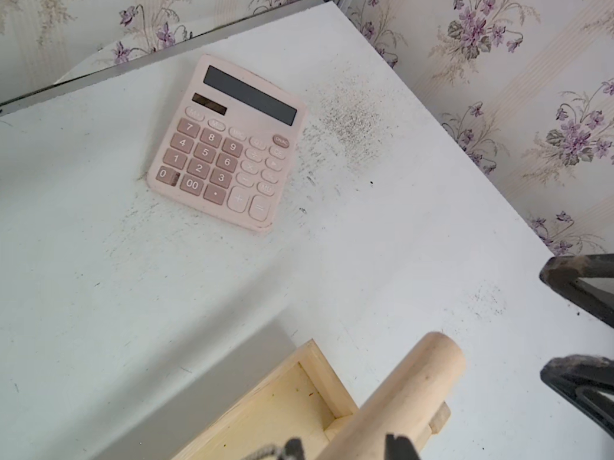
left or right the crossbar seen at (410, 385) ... Right.
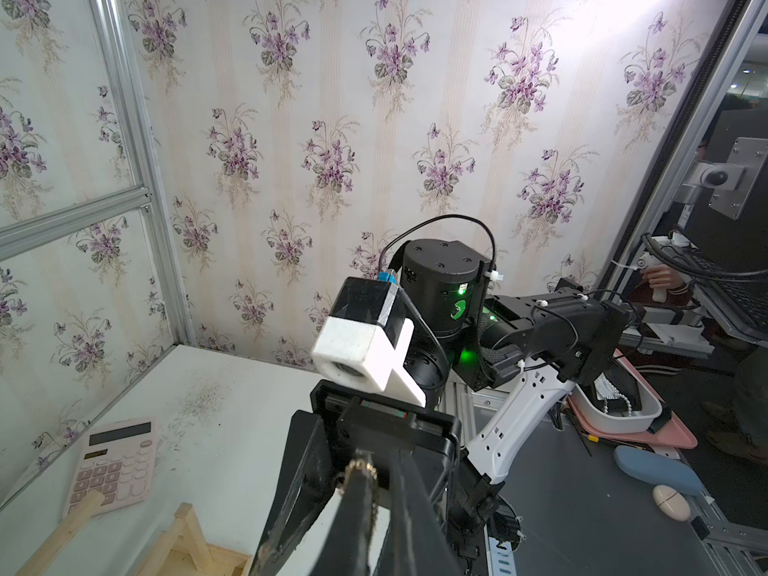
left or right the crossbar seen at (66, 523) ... Left.
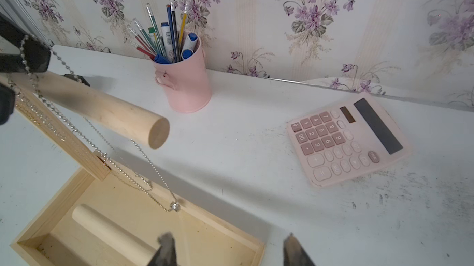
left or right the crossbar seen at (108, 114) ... Left.
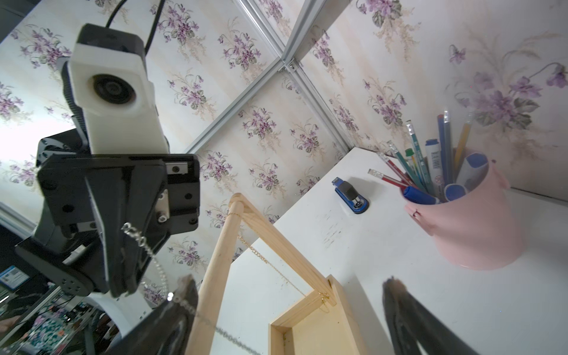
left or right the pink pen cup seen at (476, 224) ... Right.
